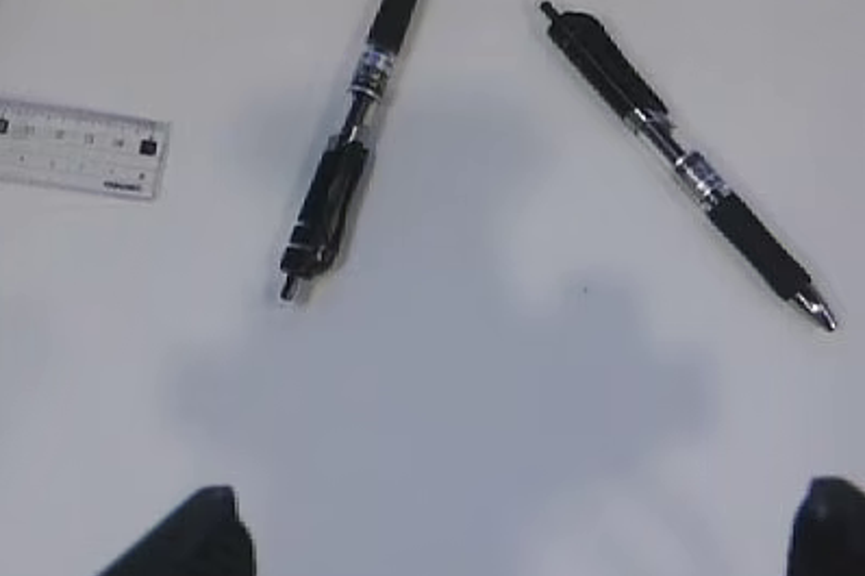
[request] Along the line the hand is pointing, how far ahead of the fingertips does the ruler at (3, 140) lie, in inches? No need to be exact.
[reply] The ruler at (3, 140) lies ahead of the gripper tips, along the gripper axis, by 10 in.
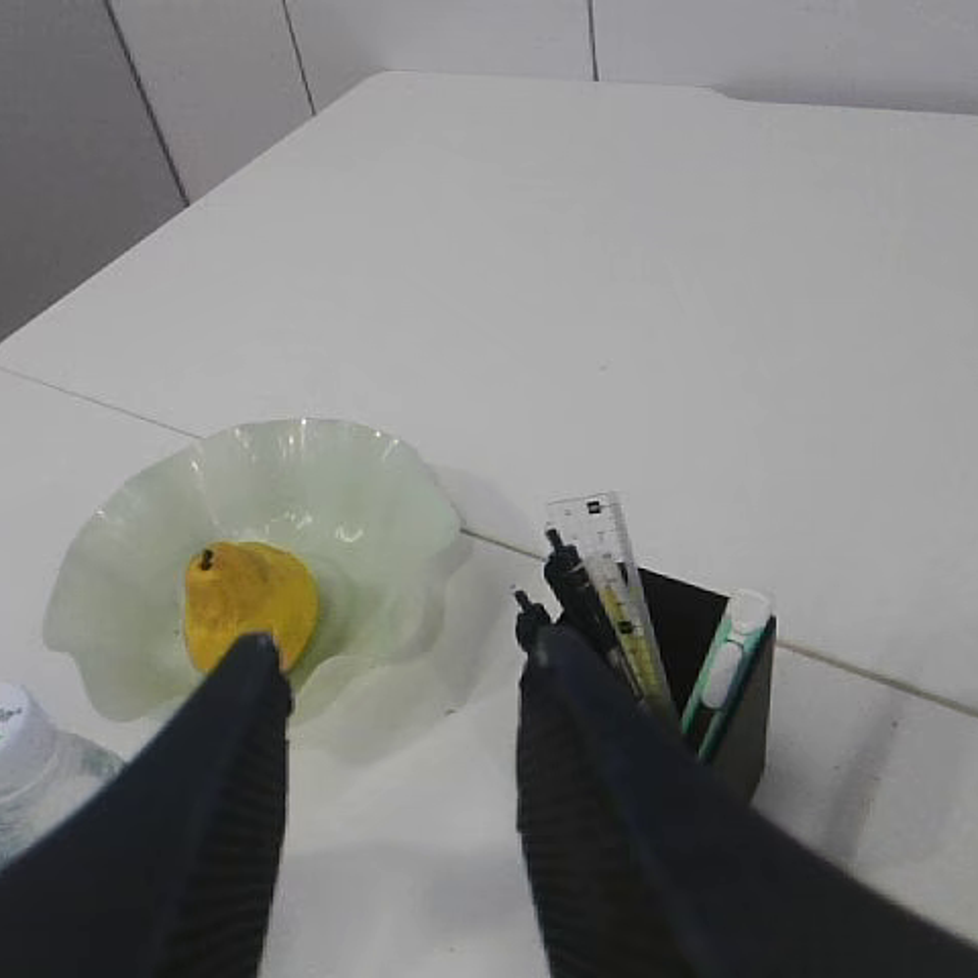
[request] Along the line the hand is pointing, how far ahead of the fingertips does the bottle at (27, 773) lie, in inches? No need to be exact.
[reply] The bottle at (27, 773) lies ahead of the gripper tips, along the gripper axis, by 6 in.
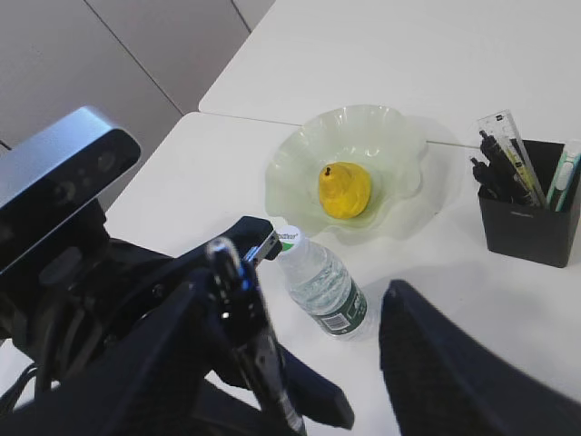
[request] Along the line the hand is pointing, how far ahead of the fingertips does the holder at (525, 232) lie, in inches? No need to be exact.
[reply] The holder at (525, 232) lies ahead of the gripper tips, along the gripper axis, by 11 in.
